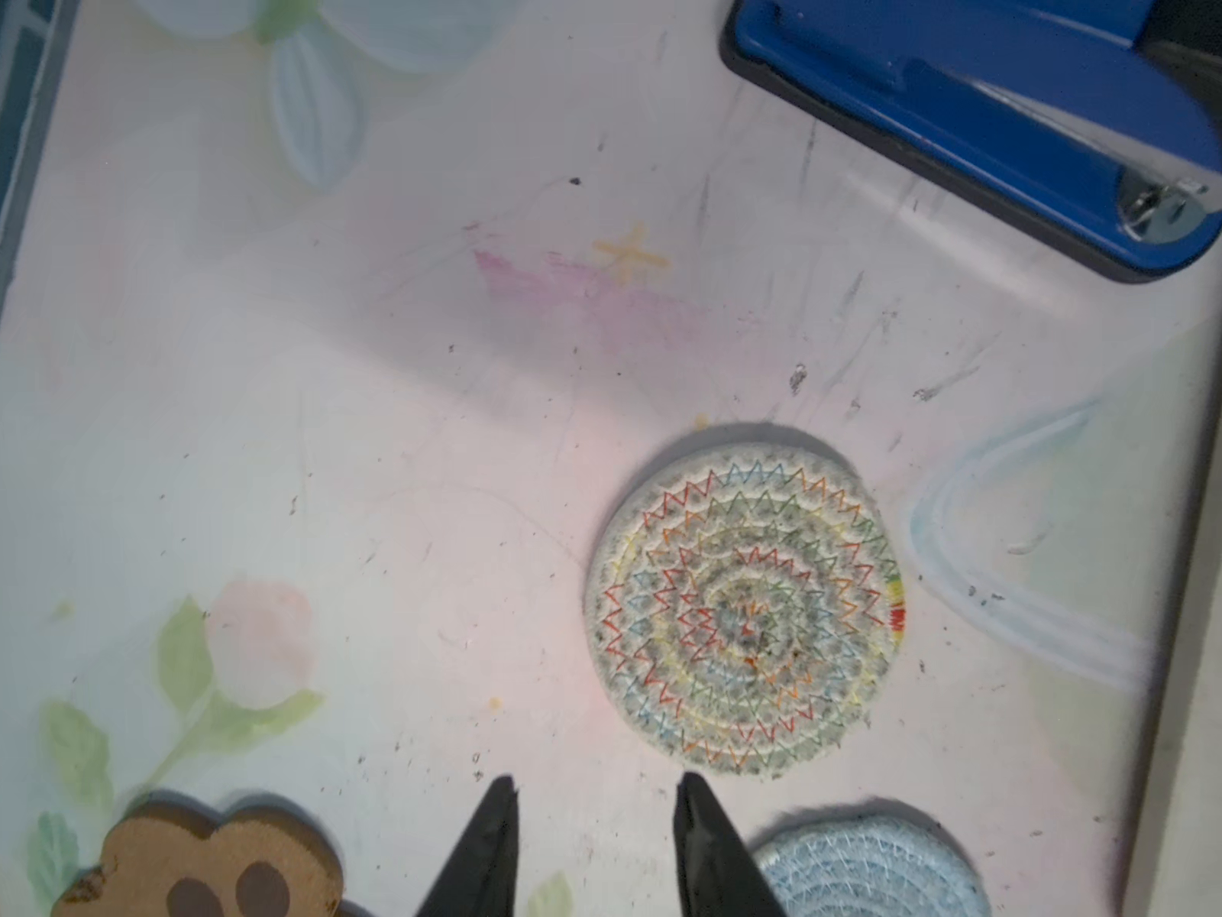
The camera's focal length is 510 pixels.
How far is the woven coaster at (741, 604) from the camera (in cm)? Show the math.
Physical size ~ 11.4 cm
Opposite edges: (690, 452), (796, 764)
Size in pixels = sqrt((796 - 690)**2 + (764 - 452)**2) = 330 px
Depth = focal length * physical size / size in pixels = 510 * 11.4 / 330 = 17.6 cm
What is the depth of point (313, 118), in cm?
16.3
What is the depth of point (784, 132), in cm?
16.3
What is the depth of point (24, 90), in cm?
16.1
